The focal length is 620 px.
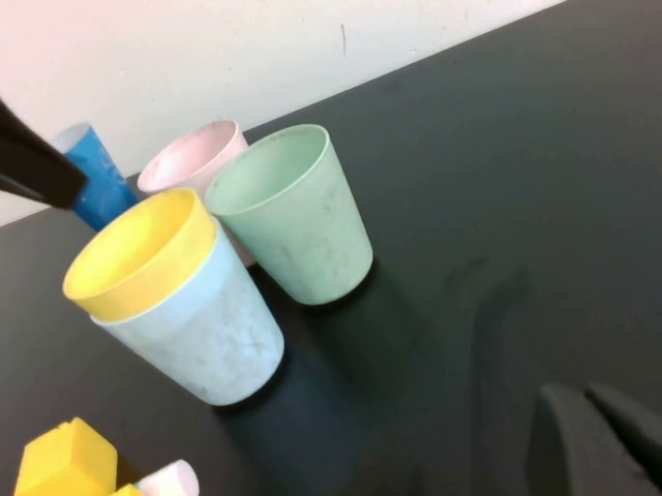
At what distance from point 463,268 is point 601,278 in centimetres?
6.4

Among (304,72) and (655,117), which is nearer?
(655,117)

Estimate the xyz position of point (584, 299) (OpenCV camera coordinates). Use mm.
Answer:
(109, 18, 261)

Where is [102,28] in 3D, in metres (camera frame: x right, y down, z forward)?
(-0.199, -0.206, 0.571)

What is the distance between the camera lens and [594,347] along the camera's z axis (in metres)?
0.243

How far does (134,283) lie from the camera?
25.2 centimetres

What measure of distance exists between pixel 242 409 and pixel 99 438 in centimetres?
8.6

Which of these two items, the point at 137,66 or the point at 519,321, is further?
the point at 137,66

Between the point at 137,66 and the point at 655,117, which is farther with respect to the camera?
the point at 137,66

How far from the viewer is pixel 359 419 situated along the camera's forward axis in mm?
269

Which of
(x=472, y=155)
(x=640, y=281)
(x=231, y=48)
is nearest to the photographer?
(x=640, y=281)

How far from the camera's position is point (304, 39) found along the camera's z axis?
544 millimetres

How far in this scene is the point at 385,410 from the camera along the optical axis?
0.266 meters

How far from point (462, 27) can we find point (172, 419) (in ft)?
1.227

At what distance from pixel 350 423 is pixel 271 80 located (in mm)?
389

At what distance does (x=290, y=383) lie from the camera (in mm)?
305

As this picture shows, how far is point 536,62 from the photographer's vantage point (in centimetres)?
41.5

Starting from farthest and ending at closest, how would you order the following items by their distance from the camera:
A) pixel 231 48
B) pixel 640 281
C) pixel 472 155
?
1. pixel 231 48
2. pixel 472 155
3. pixel 640 281

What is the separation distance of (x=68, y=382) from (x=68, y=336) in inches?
2.26

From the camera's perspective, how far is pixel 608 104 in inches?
13.62

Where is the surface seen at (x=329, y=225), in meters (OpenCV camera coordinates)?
(0.003, -0.015, 0.304)

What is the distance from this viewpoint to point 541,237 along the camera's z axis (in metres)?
0.298

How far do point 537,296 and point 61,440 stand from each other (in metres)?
0.247
